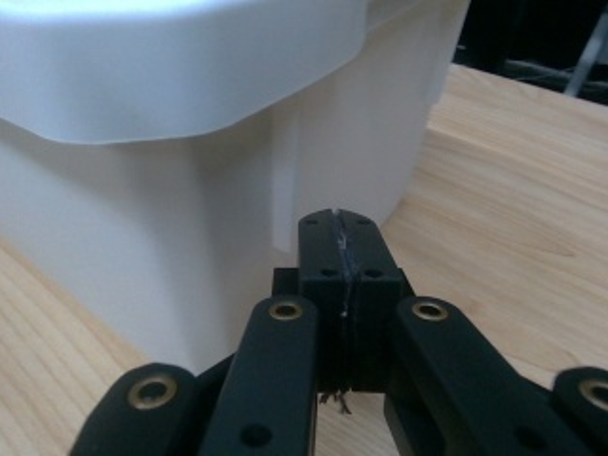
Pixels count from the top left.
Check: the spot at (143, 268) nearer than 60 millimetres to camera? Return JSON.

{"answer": false}

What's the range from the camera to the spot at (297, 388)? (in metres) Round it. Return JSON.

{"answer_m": 0.06}

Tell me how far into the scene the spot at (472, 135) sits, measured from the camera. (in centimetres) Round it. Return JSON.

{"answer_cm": 29}

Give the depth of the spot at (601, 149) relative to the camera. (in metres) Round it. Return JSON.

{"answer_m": 0.28}

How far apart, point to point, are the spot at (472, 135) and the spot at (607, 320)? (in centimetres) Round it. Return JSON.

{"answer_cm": 15}

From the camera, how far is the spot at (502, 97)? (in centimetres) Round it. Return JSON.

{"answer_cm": 33}

